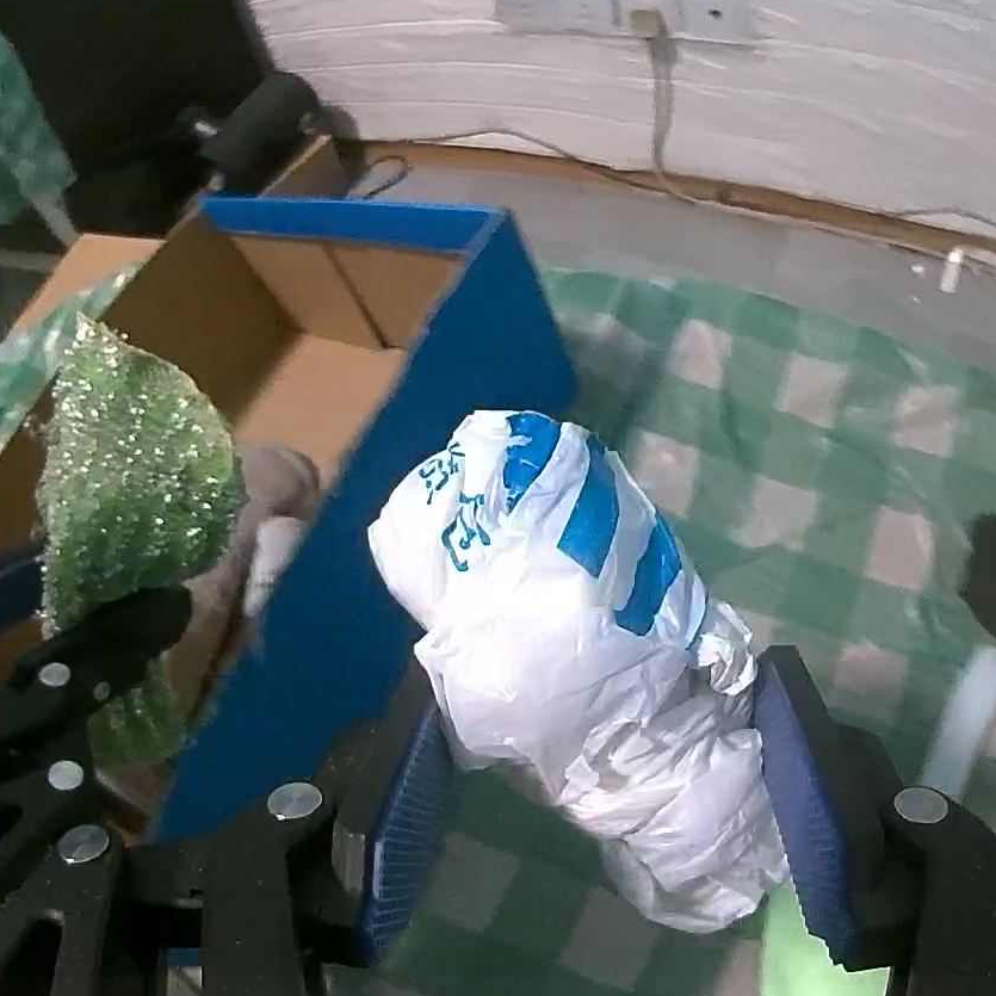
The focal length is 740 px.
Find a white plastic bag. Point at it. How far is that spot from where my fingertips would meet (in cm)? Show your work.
Where the fingertips would meet: at (612, 682), depth ≈ 12.9 cm
White plastic bag: at (580, 656), depth ≈ 9.1 cm
Forward = object depth − fingertip depth = 9.1 − 12.9 = -3.8 cm
Right of the fingertips ≈ -0.4 cm
Down from the fingertips ≈ -1.4 cm
Straight-line distance = √(forward² + right² + down²) = √((-3.8)² + (-0.4)² + (-1.4)²) = 4.1 cm
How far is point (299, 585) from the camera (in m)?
0.205
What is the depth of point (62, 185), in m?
0.661
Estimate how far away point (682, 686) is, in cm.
9.8
